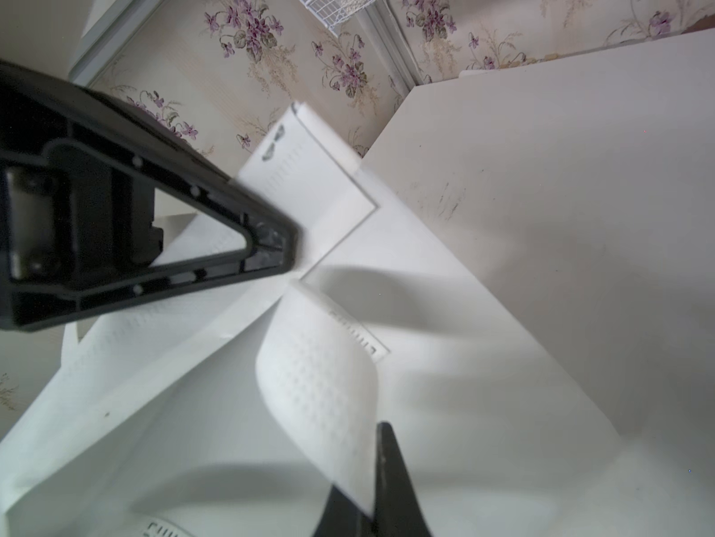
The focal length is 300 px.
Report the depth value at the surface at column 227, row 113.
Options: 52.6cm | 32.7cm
52.6cm
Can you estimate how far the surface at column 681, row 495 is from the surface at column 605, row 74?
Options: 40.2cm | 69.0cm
40.2cm
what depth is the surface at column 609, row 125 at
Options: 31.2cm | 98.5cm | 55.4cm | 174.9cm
31.2cm
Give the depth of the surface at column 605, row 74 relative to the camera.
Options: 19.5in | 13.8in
13.8in
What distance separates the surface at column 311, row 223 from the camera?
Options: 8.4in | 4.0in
4.0in
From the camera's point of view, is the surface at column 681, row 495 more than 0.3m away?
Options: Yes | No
No
